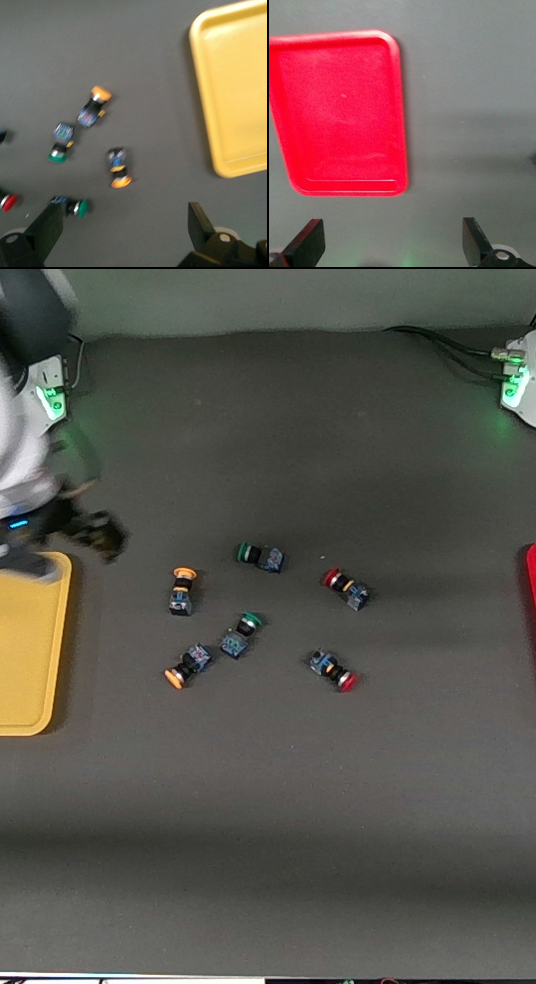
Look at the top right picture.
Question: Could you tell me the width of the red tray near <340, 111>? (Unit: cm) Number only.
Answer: 27.2

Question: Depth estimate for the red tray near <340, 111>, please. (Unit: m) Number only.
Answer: 0.489

